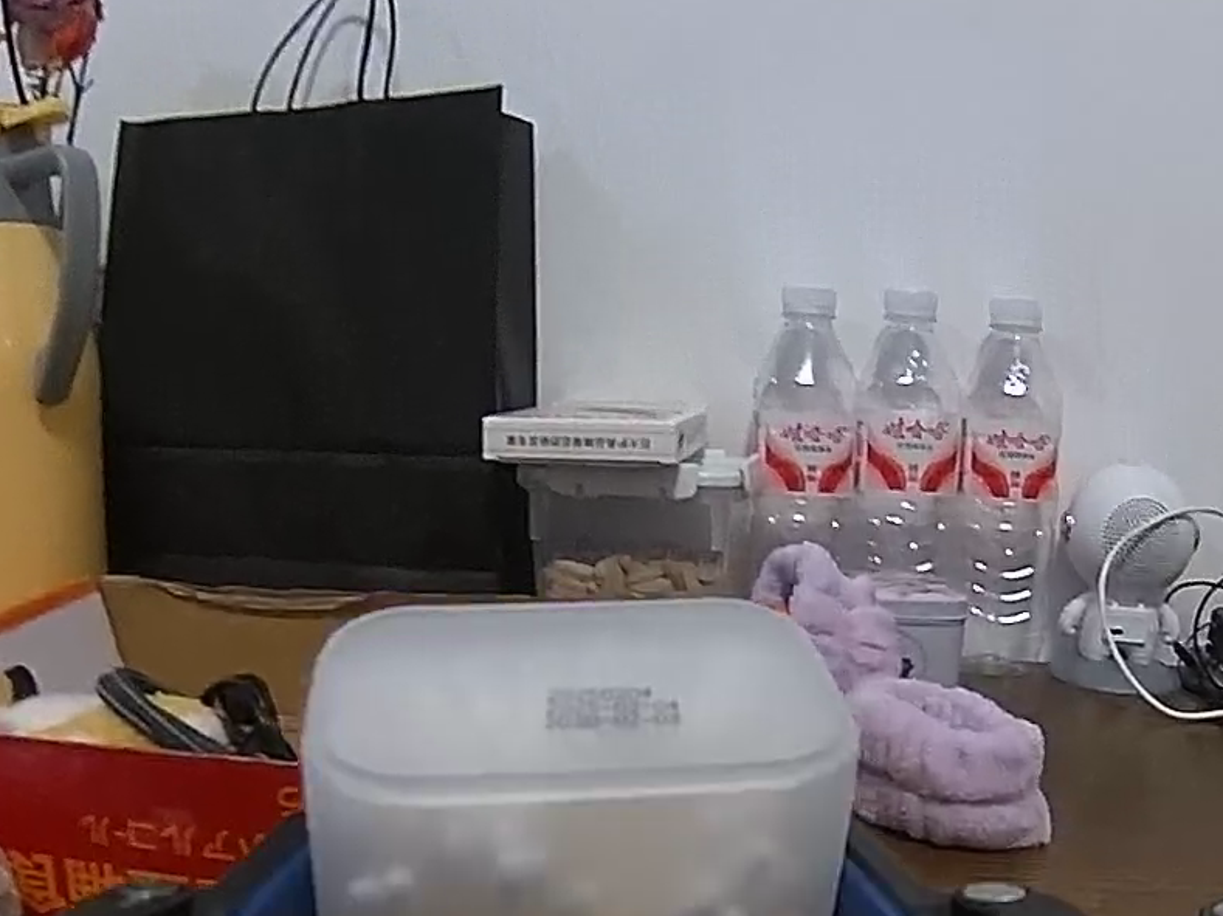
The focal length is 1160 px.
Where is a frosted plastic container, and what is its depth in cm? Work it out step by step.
Pixel: (580, 857)
Endpoints: (316, 882), (840, 872)
Size in pixels = √((840 - 316)² + (882 - 872)²) = 524 px
Physical size ≈ 5.4 cm
Depth = focal length · physical size / size in pixels = 1160 · 5.4 / 524 = 12.0 cm
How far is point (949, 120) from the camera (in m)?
0.649
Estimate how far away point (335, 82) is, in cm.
70.1
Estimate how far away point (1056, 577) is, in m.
0.662
